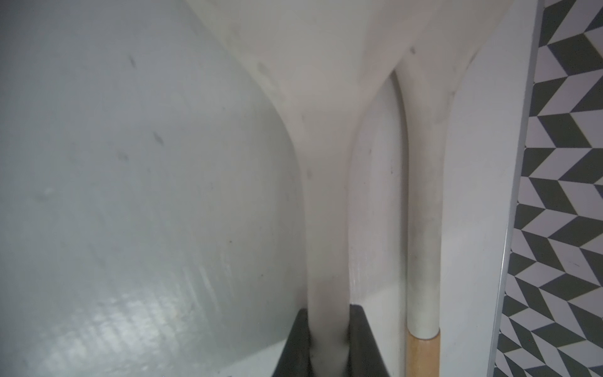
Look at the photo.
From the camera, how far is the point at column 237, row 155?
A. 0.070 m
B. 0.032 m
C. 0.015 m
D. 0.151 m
A. 0.070 m
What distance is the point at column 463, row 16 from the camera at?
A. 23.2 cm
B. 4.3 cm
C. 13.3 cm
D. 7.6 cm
D. 7.6 cm
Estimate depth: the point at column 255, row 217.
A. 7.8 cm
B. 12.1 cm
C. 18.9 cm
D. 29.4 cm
A. 7.8 cm
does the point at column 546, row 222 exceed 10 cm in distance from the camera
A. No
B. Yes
B. Yes
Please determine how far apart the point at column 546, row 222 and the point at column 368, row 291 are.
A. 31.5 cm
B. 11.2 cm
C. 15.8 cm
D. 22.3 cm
C. 15.8 cm
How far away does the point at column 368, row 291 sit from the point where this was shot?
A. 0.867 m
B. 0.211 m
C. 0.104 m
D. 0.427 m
C. 0.104 m
